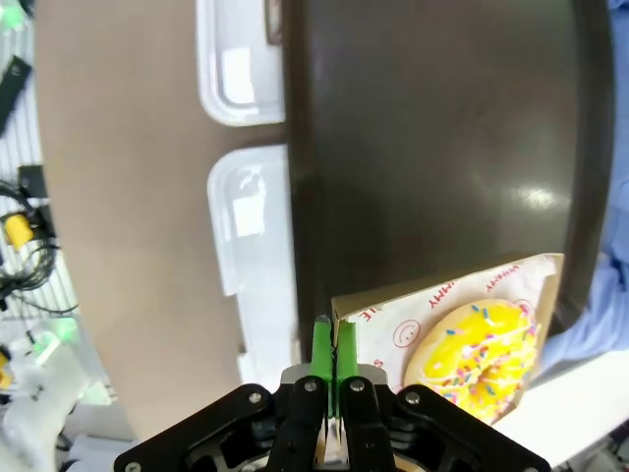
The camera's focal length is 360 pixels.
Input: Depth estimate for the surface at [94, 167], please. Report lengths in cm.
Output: That's 38.6 cm.
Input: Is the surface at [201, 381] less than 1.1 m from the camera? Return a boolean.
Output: true
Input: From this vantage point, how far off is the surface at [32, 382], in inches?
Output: 18.9 in or so.
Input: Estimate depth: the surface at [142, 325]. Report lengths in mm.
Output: Somewhere near 471 mm.
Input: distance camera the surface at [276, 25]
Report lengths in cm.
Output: I'd say 35.8 cm.
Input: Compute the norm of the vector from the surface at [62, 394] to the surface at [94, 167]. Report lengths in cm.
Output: The distance is about 46.2 cm.
